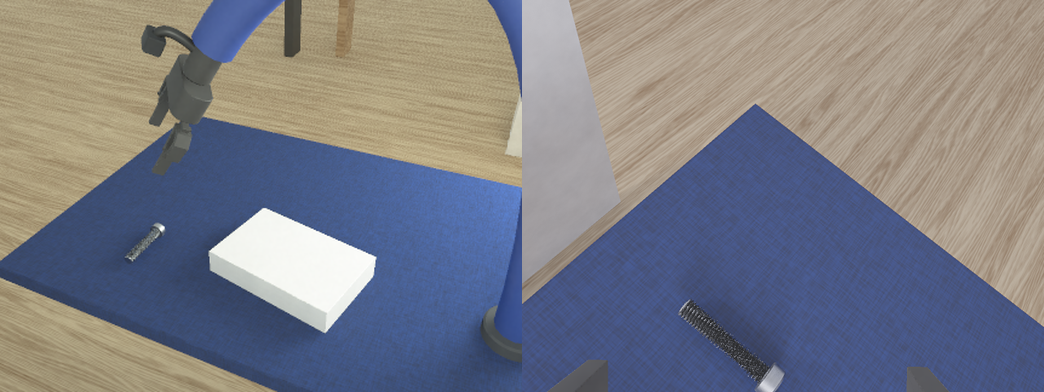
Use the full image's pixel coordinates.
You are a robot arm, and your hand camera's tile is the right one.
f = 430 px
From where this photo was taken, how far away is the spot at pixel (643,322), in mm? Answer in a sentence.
The distance from the camera to the spot at pixel (643,322) is 336 millimetres.
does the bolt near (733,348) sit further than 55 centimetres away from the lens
Nope.
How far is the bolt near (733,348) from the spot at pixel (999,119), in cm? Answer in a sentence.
The actual distance between the bolt near (733,348) and the spot at pixel (999,119) is close to 154 centimetres.
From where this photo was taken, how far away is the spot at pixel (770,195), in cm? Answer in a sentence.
The spot at pixel (770,195) lies at roughly 41 centimetres from the camera.
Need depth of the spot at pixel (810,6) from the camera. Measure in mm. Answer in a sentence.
The z-distance from the camera to the spot at pixel (810,6) is 1623 millimetres.
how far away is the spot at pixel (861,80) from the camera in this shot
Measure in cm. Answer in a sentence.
The spot at pixel (861,80) lies at roughly 150 centimetres from the camera.
